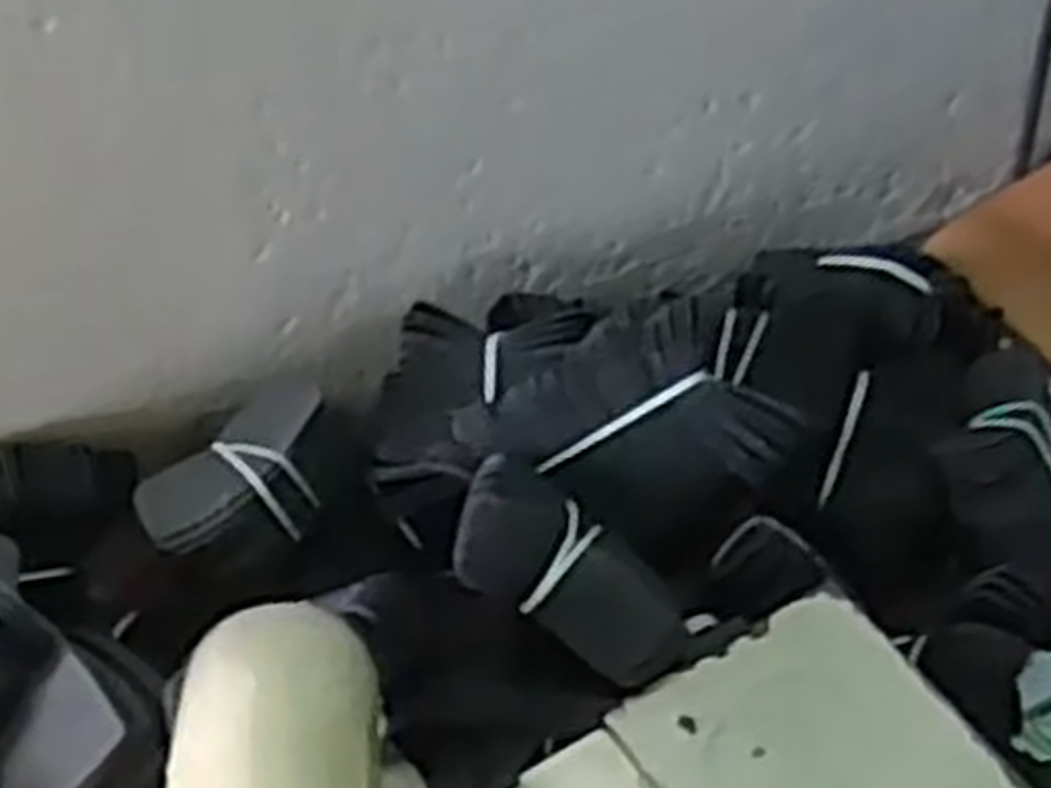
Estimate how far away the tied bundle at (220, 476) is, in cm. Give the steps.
Edges: (149, 543), (329, 405)
Actual size ~ 7.5 cm
Apparent size = sqrt((329 - 149)**2 + (543 - 405)**2) = 227 px
Focal length ~ 1560 px
Distance = focal length * actual size / apparent size = 1560 * 7.5 / 227 = 51.5 cm
